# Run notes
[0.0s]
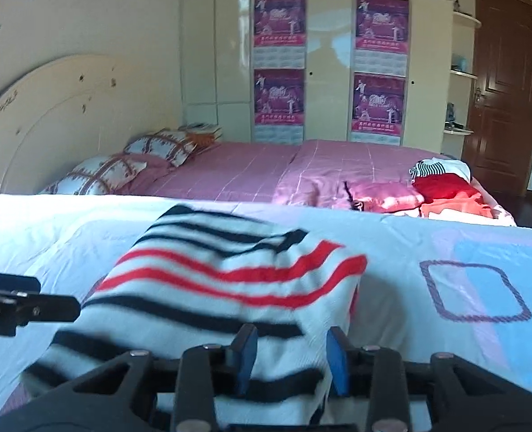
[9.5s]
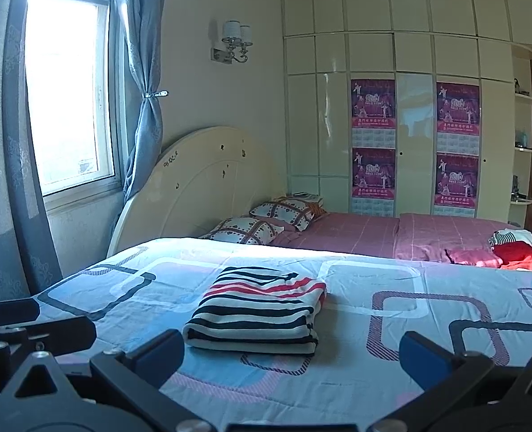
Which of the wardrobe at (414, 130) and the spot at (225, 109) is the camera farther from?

The wardrobe at (414, 130)

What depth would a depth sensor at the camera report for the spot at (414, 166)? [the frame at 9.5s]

2.81 meters

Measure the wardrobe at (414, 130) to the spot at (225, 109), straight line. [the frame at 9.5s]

1.67 meters

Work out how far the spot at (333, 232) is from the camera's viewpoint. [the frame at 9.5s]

2.16 meters

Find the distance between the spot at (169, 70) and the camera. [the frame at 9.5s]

1.67 meters

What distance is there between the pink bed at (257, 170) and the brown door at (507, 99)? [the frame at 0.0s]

2.67 meters

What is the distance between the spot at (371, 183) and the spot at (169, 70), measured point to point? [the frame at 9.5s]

2.08 meters

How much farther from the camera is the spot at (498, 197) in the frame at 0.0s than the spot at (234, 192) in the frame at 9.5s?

0.39 meters

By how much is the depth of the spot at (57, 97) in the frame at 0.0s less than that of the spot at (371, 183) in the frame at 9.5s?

1.69 meters

